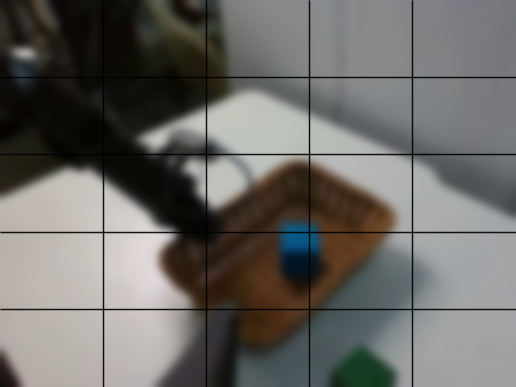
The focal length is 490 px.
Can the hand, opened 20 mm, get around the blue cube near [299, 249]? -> no
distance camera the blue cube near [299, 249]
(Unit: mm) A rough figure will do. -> 637 mm
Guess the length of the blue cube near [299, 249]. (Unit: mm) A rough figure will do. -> 73 mm
